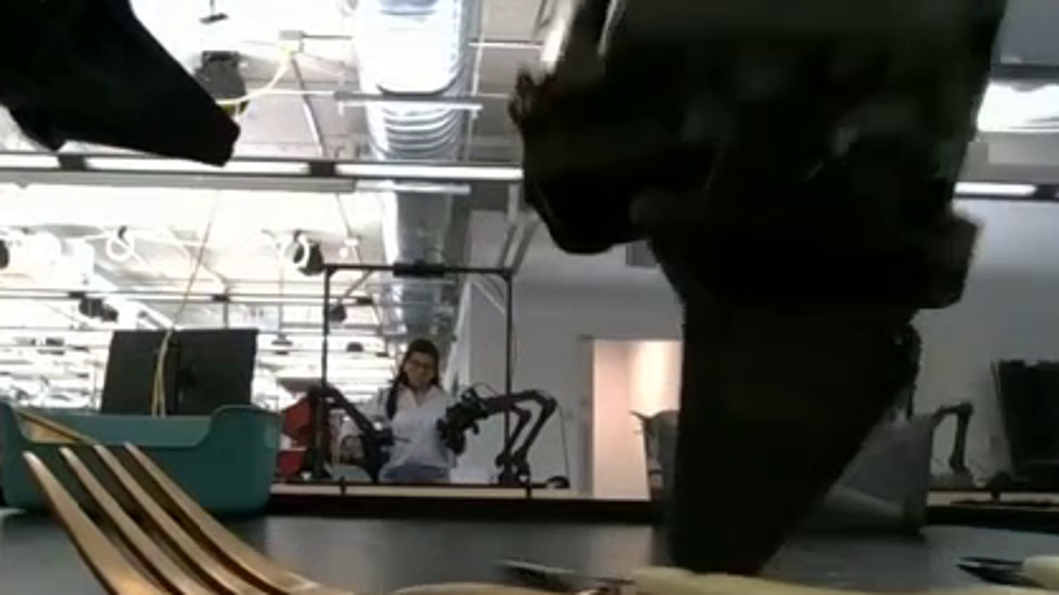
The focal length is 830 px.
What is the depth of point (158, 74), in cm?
32.3
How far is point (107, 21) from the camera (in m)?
0.313
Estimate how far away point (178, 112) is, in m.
0.329
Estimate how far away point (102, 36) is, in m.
0.315
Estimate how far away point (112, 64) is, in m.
0.317
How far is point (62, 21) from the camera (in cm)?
29.1
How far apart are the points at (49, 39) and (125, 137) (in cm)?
7.4
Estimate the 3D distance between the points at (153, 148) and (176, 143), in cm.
1.0
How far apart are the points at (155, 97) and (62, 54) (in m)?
0.036
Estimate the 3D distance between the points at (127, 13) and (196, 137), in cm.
5.0
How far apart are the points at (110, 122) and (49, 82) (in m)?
0.062
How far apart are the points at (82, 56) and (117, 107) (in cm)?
2.2
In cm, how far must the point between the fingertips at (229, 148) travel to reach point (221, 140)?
2.0
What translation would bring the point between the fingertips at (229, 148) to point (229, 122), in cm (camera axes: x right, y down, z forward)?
0.5, -0.5, -1.9
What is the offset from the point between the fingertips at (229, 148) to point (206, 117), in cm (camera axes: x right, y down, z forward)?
-0.3, -0.5, -2.5
